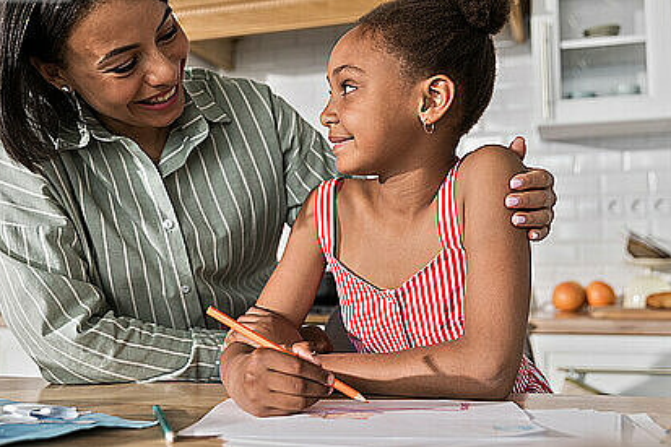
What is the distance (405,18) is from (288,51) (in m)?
2.11

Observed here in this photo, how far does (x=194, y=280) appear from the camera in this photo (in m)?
1.36

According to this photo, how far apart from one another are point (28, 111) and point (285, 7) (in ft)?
5.28

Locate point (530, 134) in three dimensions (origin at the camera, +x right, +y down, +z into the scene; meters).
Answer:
(0.64, -0.29, 2.98)

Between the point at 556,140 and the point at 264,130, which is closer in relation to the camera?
the point at 264,130

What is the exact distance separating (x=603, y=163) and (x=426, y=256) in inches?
76.9

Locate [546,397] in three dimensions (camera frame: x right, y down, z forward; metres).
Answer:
(0.21, 0.17, 0.90)

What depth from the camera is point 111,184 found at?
4.41 ft

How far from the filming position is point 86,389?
1022 millimetres

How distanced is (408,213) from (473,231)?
0.48ft

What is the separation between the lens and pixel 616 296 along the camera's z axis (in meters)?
2.85

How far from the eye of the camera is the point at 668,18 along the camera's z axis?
8.69ft

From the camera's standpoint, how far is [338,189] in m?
1.24

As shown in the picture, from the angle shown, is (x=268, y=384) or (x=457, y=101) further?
(x=457, y=101)

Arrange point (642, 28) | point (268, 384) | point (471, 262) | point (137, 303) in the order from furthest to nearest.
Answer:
point (642, 28) > point (137, 303) > point (471, 262) > point (268, 384)

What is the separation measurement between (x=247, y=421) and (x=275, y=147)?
0.79 metres

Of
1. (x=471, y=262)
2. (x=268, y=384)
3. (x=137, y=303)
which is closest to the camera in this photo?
(x=268, y=384)

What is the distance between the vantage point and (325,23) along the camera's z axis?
2.84 meters

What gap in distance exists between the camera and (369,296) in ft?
3.77

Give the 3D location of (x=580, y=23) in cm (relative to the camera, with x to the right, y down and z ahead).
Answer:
(74, -60, 274)

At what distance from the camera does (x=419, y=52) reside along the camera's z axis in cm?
116

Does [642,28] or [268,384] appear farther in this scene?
[642,28]

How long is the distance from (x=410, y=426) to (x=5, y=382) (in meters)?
0.61
